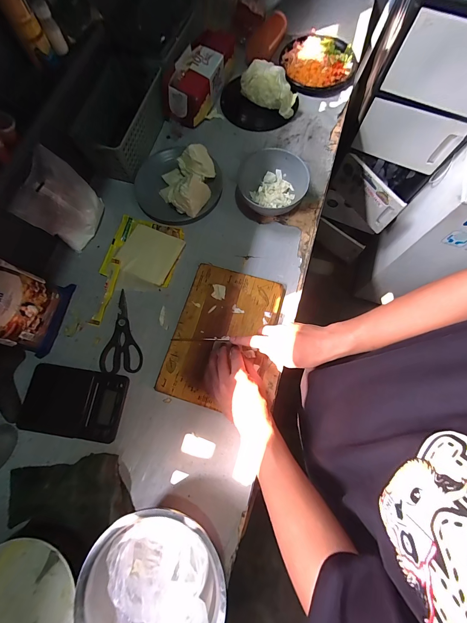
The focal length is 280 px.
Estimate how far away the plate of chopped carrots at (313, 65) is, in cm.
82.8
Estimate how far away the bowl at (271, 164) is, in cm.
66.9
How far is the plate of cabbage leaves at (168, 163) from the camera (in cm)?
67.9
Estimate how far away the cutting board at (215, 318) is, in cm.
59.2
